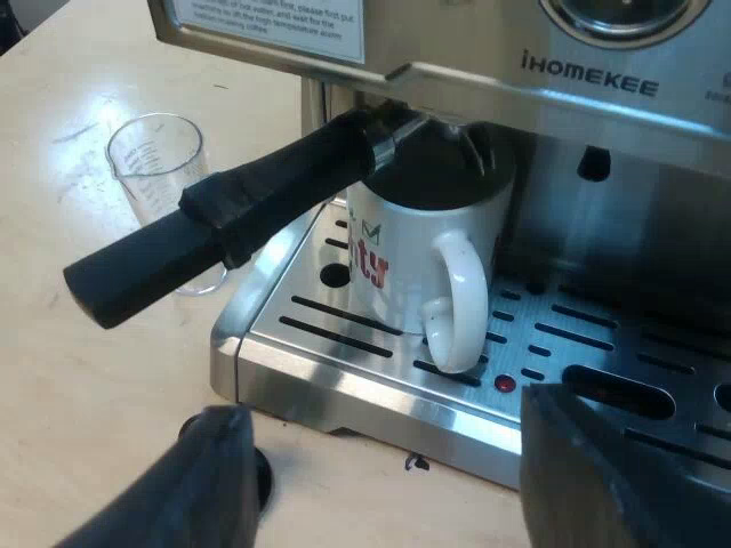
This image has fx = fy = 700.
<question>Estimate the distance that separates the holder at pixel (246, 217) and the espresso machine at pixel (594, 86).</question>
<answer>0.119 m</answer>
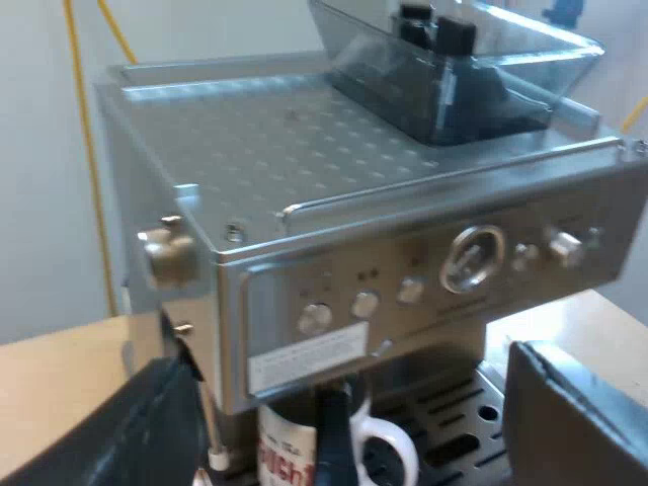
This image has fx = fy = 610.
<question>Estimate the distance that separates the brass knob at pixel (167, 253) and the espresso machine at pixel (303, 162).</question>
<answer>0.090 m</answer>
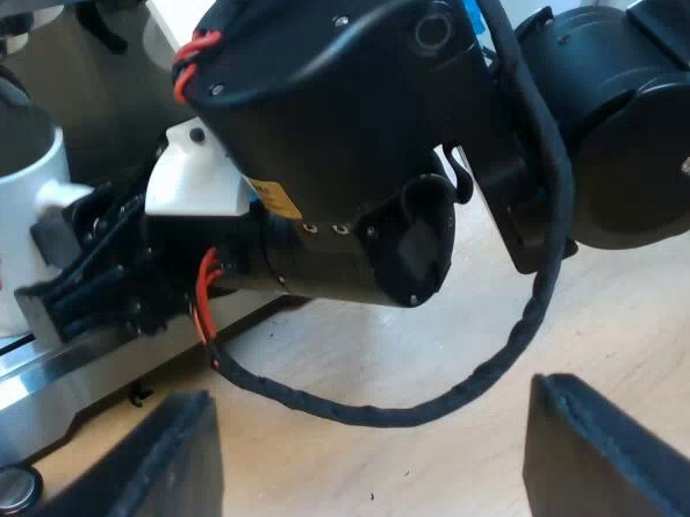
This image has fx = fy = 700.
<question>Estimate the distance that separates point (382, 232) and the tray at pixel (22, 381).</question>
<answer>0.220 m</answer>
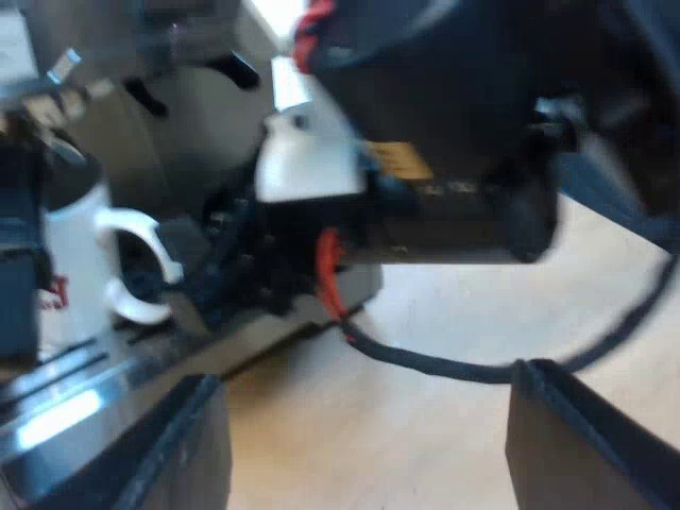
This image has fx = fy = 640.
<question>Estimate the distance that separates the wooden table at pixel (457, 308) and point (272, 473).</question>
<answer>0.218 m</answer>
